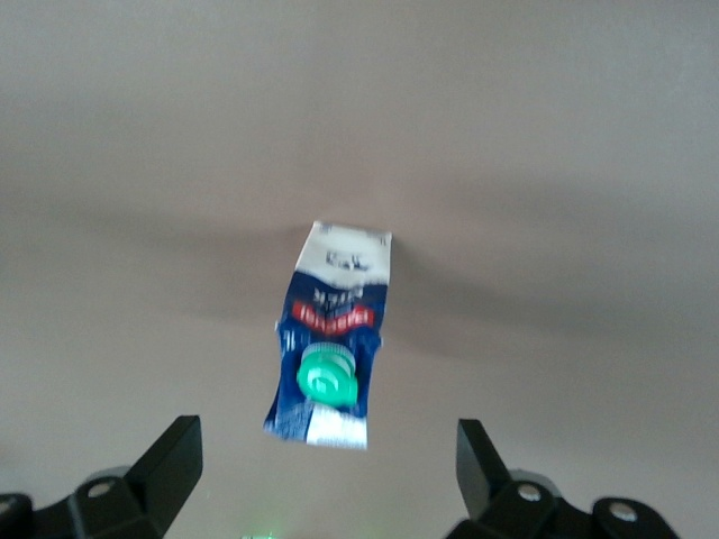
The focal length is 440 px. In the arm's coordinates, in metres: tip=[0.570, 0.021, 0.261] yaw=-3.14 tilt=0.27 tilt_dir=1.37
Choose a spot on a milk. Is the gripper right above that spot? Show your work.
Milk: at (333, 336)
Going straight down, the gripper lands at: (361, 242)
Error right in the picture ≈ -0.010 m
Error up in the picture ≈ -0.012 m
Picture right, in the arm's axes = (cos(yaw), sin(yaw)) = (cos(-3.14), sin(-3.14)) = (-1.000, -0.002)
Picture up, in the arm's axes = (-sin(yaw), cos(yaw)) = (0.002, -1.000)
Move = error right * picture right + error up * picture up = -0.010 * (-1.000, -0.002) + (-0.012) * (0.002, -1.000) = (0.010, 0.012) m
Target = tip + move = (0.570, 0.021) + (0.010, 0.012) = (0.580, 0.033) m
Distance to move = sqrt(0.010^2 + 0.012^2) = 0.016 m
Lined up (within 0.02 m)? 0.016 < 0.02, so yes
